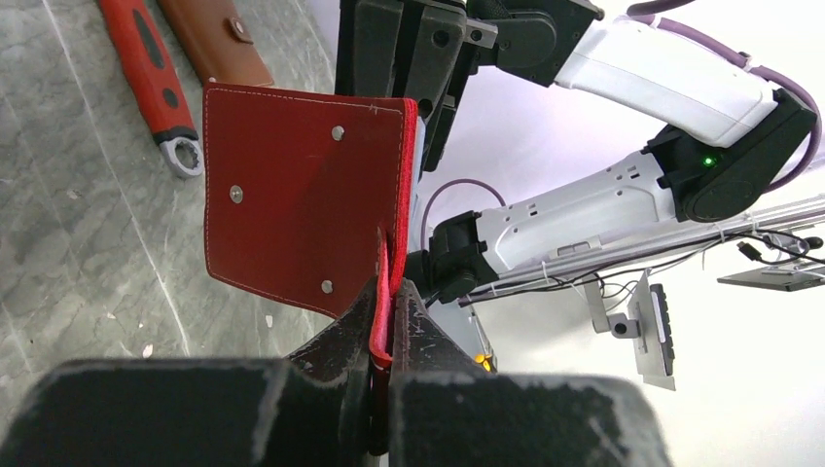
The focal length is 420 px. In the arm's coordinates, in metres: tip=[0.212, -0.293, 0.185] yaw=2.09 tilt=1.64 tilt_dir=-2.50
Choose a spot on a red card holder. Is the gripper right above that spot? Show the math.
Red card holder: pixel (310, 153)
Where the gripper would land: (331, 306)
Offset right in the picture ~ -0.046 m
Offset up in the picture ~ 0.026 m
Picture right, in the arm's axes = (cos(yaw), sin(yaw)) = (cos(2.09), sin(2.09)) = (-0.496, 0.868)
Picture up, in the arm's axes = (-sin(yaw), cos(yaw)) = (-0.868, -0.496)
Move = offset right * picture right + offset up * picture up = -0.046 * (-0.496, 0.868) + 0.026 * (-0.868, -0.496) = (0.000, -0.053) m
Goal = tip + move = (0.212, -0.293) + (0.000, -0.053) = (0.212, -0.346) m
Length of the move = sqrt(0.000**2 + (-0.053)**2) = 0.053 m
Lined up (within 0.02 m)? 0.053 >= 0.02, so no
